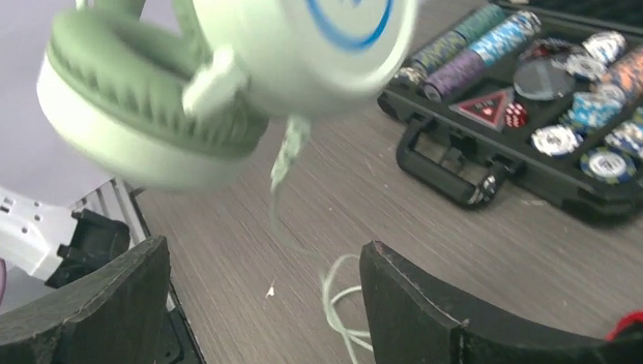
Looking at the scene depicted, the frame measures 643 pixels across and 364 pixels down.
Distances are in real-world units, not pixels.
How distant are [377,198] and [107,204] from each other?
1.491ft

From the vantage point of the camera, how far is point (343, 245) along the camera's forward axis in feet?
1.69

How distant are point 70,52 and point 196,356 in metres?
0.39

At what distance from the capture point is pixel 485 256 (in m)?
0.46

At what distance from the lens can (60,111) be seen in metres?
0.17

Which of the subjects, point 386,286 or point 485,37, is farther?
point 485,37

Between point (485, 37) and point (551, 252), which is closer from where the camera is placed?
point (551, 252)

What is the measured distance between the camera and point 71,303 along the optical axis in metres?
0.08

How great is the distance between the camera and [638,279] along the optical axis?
402 mm

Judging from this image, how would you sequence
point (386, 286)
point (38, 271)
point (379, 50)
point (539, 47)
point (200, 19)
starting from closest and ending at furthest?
point (386, 286) → point (200, 19) → point (379, 50) → point (38, 271) → point (539, 47)

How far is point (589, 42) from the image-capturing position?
543 mm

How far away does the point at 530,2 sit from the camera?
0.63 meters

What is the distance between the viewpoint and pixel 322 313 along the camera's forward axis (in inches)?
18.28

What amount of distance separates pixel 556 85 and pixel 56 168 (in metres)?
0.72

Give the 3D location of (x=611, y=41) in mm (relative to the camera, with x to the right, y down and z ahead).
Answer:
(315, -153, 529)

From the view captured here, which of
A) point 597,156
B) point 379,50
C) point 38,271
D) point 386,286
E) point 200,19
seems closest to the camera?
point 386,286

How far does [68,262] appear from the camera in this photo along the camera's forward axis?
15.92 inches

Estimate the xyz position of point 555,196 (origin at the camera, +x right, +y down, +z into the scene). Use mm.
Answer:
(224, 15, 457)

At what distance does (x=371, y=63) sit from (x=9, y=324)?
0.15 meters

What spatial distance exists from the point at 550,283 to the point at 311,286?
22.8 cm

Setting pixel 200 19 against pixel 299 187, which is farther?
pixel 299 187

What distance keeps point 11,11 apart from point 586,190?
707 mm

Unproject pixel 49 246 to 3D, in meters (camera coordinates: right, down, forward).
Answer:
(-0.257, 0.061, 0.394)
